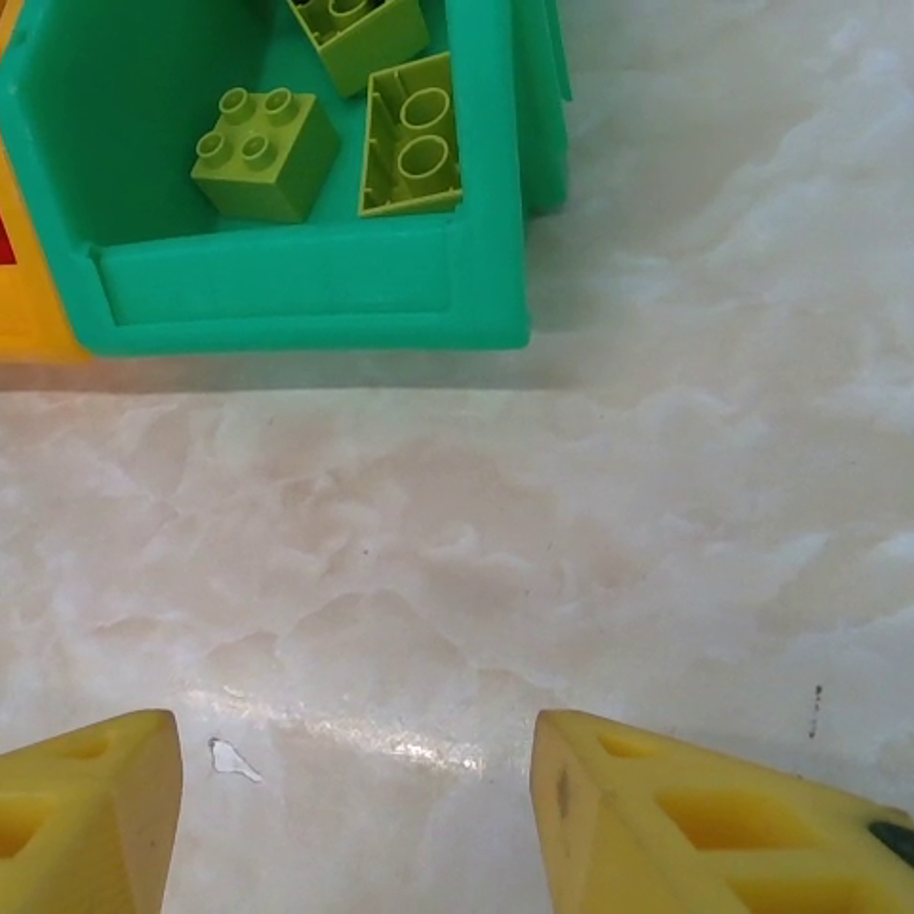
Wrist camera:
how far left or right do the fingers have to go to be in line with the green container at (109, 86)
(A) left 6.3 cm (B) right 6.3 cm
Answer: (A)
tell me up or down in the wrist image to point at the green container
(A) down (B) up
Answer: (B)
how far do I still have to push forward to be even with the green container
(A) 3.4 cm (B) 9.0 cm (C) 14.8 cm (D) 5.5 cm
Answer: (C)
